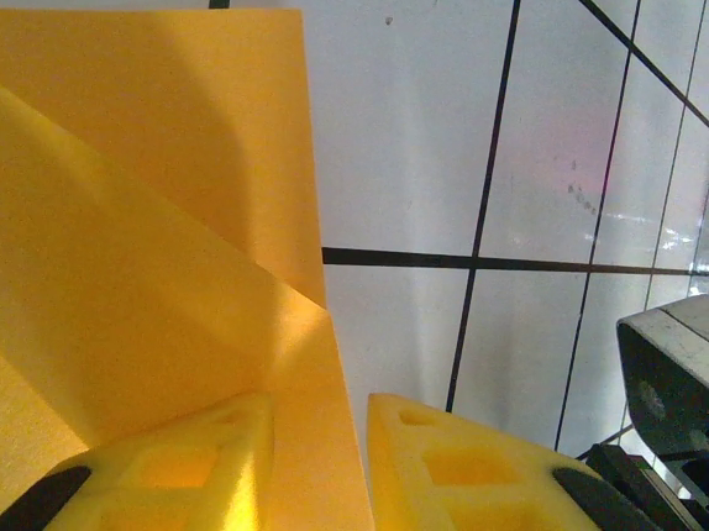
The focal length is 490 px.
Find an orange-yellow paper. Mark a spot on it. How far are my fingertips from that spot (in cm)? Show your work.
Where the fingertips would meet: at (318, 415), depth ≈ 9.4 cm
Orange-yellow paper: at (129, 314), depth ≈ 7.6 cm
Forward = object depth - fingertip depth = 7.6 - 9.4 = -1.8 cm
Right of the fingertips ≈ -3.0 cm
Down from the fingertips ≈ -2.2 cm
Distance = √(forward² + right² + down²) = √((-1.8)² + (-3.0)² + (-2.2)²) = 4.1 cm
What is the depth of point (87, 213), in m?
0.071
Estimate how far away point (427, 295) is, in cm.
14.3
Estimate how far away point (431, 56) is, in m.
0.128
